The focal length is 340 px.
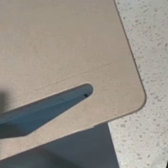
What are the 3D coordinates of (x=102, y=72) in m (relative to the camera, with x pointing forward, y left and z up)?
(0.380, -0.021, 0.013)

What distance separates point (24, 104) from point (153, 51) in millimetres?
147

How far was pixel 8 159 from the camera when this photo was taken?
38.5 cm

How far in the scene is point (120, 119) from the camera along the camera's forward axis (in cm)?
35.3

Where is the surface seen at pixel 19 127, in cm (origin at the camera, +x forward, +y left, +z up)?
(38.1, 6.2, -4.4)

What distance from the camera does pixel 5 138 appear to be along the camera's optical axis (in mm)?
381

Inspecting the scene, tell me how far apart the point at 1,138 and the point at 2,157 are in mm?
20

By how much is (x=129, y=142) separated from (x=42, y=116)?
9.7 centimetres

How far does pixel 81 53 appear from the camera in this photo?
0.398 metres

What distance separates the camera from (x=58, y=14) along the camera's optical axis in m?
0.430

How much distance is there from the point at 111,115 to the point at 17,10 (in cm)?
18.6

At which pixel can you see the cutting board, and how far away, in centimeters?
[6,35], 43.6 centimeters

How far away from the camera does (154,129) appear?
1.103ft

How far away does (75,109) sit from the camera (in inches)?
14.61

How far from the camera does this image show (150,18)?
1.288 feet
